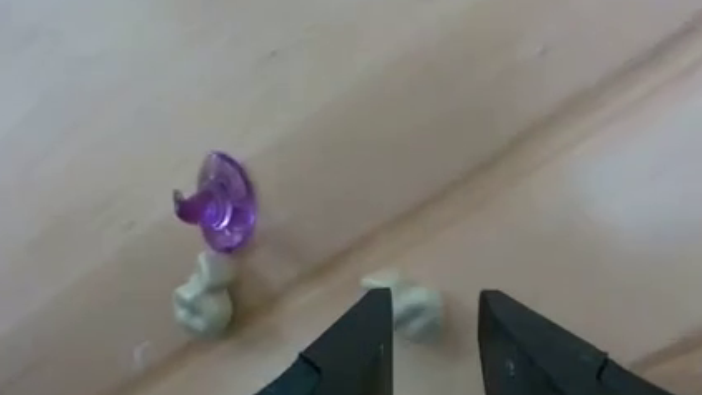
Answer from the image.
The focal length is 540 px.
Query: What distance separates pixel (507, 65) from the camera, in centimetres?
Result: Estimated at 11.9 centimetres.
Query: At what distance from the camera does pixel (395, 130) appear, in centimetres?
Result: It's roughly 12.6 centimetres from the lens.
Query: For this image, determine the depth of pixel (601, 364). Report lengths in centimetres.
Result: I'd say 7.0 centimetres.
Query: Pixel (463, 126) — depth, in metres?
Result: That's 0.122 metres.
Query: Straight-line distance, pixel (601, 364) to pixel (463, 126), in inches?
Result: Roughly 2.6 inches.
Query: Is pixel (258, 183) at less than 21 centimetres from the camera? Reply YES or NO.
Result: YES
